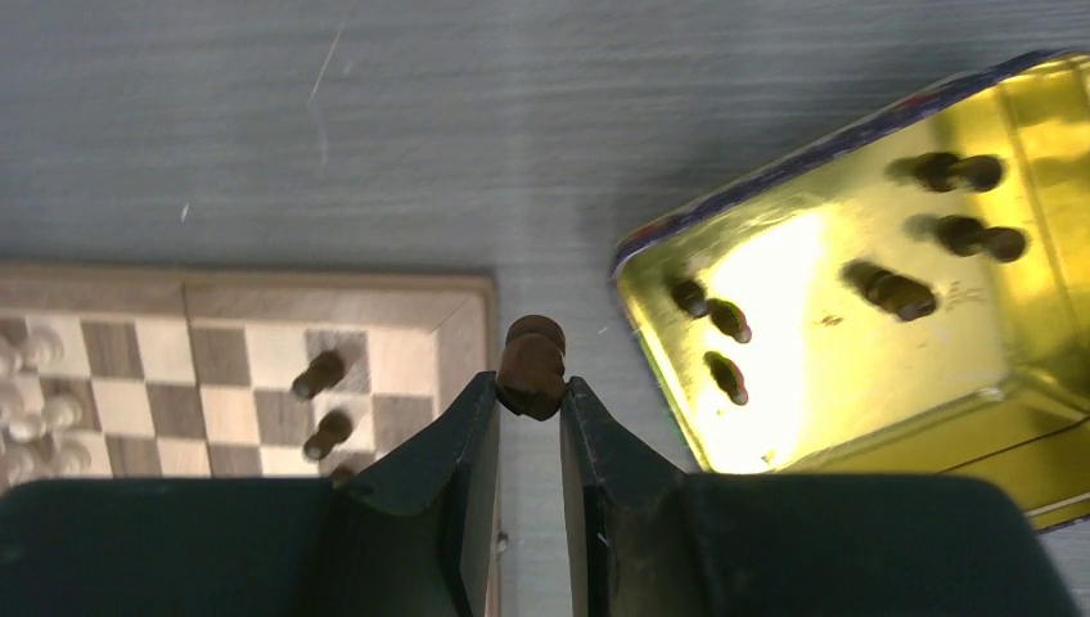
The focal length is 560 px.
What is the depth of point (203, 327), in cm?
26.1
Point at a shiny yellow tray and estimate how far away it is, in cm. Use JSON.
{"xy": [944, 388], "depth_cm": 25.5}
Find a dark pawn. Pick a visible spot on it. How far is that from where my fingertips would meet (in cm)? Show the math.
Where the fingertips would meet: at (526, 383), depth ≈ 14.9 cm
Dark pawn: at (323, 373), depth ≈ 24.7 cm
Ahead = object depth - fingertip depth = 24.7 - 14.9 = 9.8 cm
Right of the fingertips ≈ -9.3 cm
Down from the fingertips ≈ 0.8 cm
Distance = √(ahead² + right² + down²) = √(9.8² + (-9.3)² + 0.8²) = 13.5 cm
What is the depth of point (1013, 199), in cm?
23.0
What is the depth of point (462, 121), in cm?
25.0
